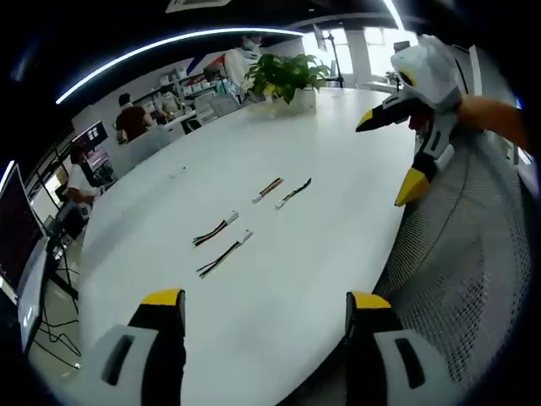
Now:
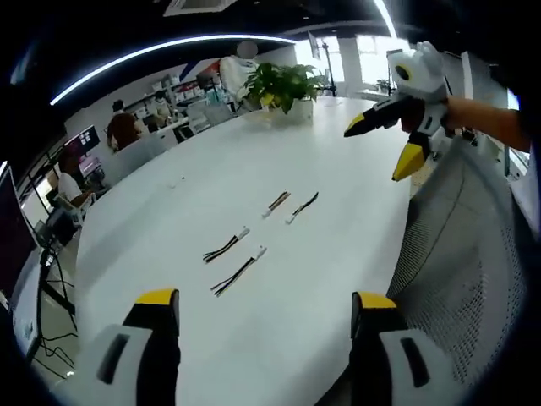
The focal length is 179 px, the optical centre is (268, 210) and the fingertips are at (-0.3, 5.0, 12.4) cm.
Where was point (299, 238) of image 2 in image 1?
[287, 223]
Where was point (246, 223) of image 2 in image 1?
[235, 207]
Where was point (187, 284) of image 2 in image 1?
[177, 269]
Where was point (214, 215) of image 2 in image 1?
[207, 201]
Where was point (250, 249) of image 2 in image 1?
[237, 233]
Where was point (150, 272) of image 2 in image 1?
[145, 257]
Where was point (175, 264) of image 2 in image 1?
[168, 248]
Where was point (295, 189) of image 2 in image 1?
[289, 176]
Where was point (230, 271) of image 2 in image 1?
[216, 254]
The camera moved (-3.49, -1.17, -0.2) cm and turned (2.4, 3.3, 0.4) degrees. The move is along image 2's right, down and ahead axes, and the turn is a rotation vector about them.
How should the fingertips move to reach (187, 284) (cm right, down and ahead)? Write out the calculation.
Match in image 1: (177, 269)
Lens distortion: too large to triangulate
Estimated depth ≈ 23.5 cm
Right of the camera ≈ -12.5 cm
Down from the camera ≈ 11.3 cm
Offset = (right, down, depth) − fingertips = (-12.5, 11.3, 23.5) − (-0.3, 5.0, 12.4) = (-12.2, 6.3, 11.1) cm
Between the fingers? no
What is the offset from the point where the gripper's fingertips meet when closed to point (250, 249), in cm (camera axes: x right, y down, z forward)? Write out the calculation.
Match in image 1: (237, 233)
Lens distortion: small
Corrected for the turn = (237, 233) rotated by (-2.4, -3.3, -0.4) degrees = (226, 241)
Disparity in x = 226 − 250 = -24 px
Pixels from centre = 226 − 268 = -42 px
Depth = (focal length × move right − pixels from centre × move ahead) / disparity = (179 × (-3.49) − (-42) × (-0.2)) / (-24) = (-624.71 − 8.4) / (-24) = -633.11 / (-24) = 26.4 cm
Right of the camera ≈ -2.8 cm
Down from the camera ≈ 5.9 cm
Offset = (right, down, depth) − fingertips = (-2.8, 5.9, 26.4) − (-0.3, 5.0, 12.4) = (-2.5, 0.9, 14.0) cm
Between the fingers? no
